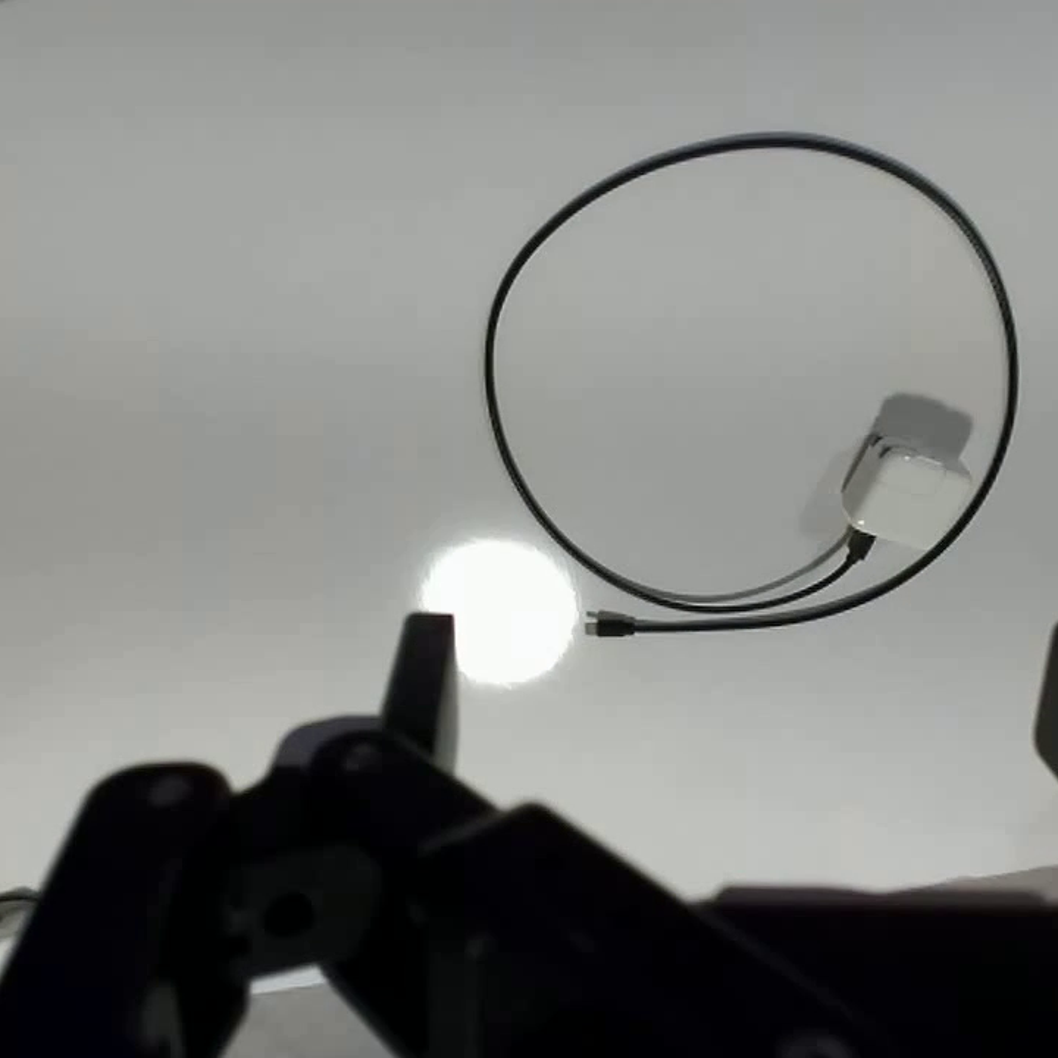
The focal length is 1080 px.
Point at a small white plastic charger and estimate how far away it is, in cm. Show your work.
Location: (907, 482)
Endpoints: (850, 471), (958, 513)
Size in the image = sqrt((958 - 850)^2 + (513 - 471)^2) = 116 px
Actual size ≈ 5.4 cm
Distance from the camera = focal length * actual size / size in the image = 1080 * 5.4 / 116 = 50.3 cm
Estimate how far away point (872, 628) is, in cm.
58.3
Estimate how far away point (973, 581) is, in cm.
56.7
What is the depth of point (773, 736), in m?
0.622
